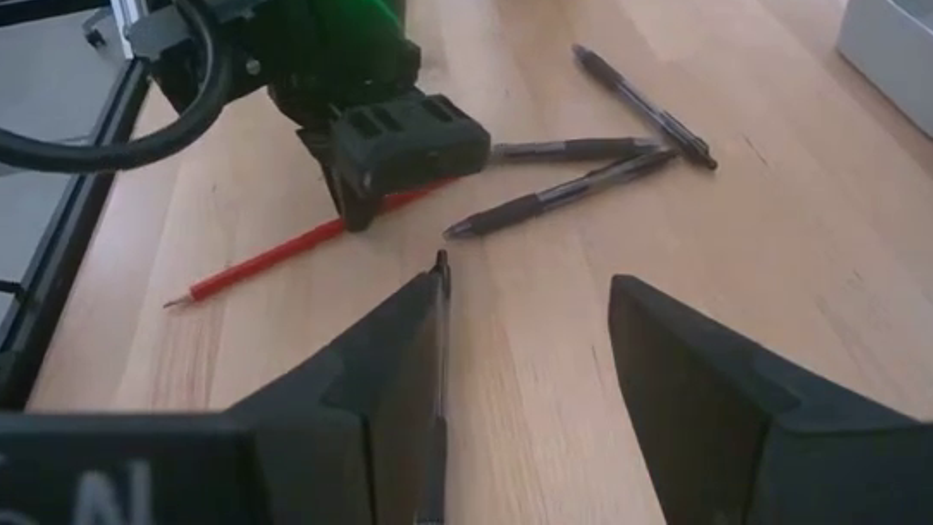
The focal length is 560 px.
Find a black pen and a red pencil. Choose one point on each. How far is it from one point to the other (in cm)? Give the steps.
Black pen: pixel (639, 166), depth ≈ 31.8 cm
Red pencil: pixel (336, 229), depth ≈ 31.6 cm
Gap across the image ≈ 17.6 cm
Depth gap = 31.8 − 31.6 = 0.2 cm
Distance = √(gap across the image² + depth gap²) = √(17.6² + 0.2²) = 17.6 cm
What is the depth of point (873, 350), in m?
0.237
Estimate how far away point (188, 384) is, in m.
0.266
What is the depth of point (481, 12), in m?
0.453
